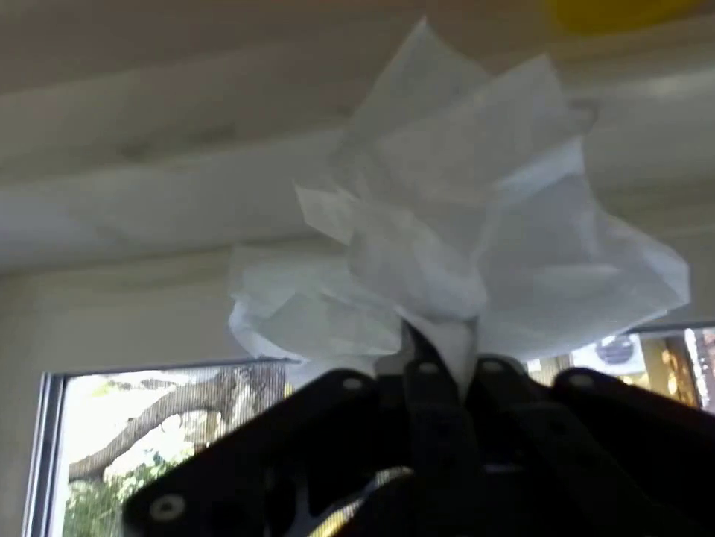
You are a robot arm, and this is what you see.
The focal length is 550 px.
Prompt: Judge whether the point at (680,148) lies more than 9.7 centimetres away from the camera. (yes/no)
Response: Yes.

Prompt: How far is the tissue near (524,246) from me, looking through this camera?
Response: It's about 15.1 centimetres away.

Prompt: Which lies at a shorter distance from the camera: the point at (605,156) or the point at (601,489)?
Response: Pretty sure it's the point at (601,489).

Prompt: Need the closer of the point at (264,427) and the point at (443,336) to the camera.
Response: The point at (264,427) sits closer.

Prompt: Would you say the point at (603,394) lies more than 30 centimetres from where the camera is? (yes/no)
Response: No.

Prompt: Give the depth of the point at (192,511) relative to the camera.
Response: 8.3 centimetres, roughly.

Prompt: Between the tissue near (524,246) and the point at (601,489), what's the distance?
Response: That's roughly 7.9 centimetres.

